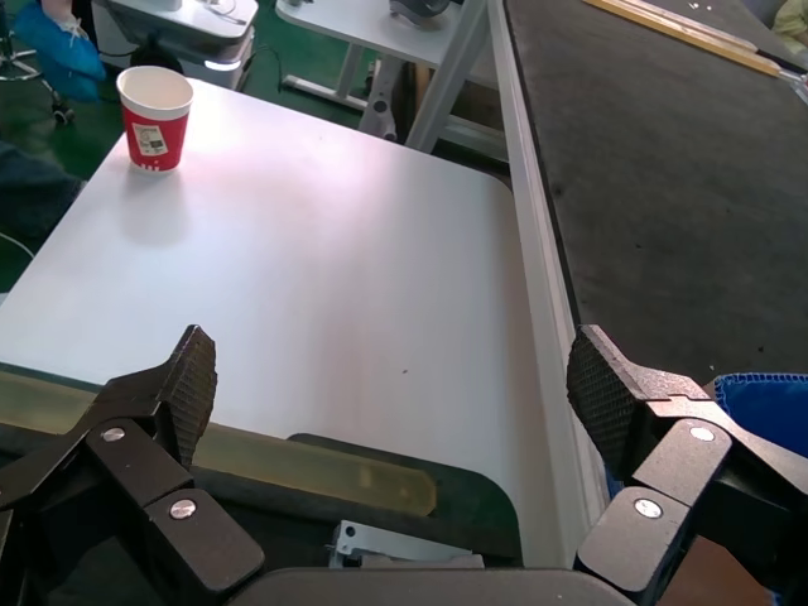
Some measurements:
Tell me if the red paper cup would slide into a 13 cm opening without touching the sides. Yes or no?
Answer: Yes.
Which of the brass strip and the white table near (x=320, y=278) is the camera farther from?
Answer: white table
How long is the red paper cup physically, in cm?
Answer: 13
